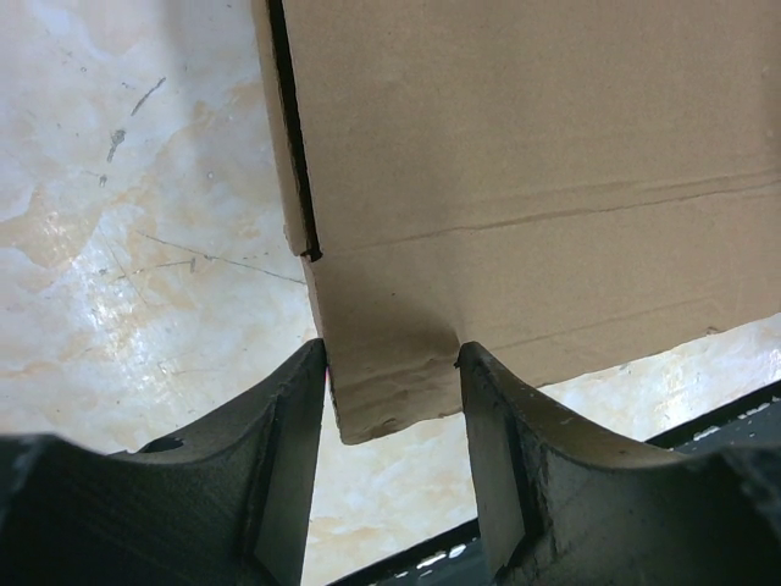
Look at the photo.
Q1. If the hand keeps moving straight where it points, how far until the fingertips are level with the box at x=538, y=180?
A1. 39 millimeters

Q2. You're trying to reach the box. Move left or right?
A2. right

